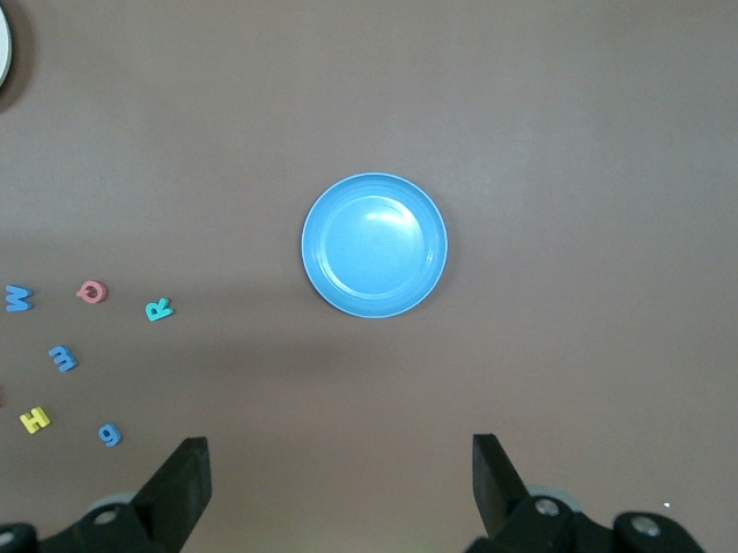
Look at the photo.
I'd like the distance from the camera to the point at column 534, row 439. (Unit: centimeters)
65.7 cm.
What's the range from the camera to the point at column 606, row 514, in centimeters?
66.7 cm.
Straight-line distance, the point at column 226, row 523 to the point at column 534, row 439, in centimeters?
48.9 cm.
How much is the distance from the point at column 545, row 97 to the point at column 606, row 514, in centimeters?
61.8 cm.
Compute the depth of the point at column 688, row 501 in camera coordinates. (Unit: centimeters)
66.1 cm.
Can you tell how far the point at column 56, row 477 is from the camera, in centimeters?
68.7 cm.
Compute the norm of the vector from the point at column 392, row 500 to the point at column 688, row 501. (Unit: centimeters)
44.4 cm.
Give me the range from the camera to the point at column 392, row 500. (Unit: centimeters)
67.4 cm.
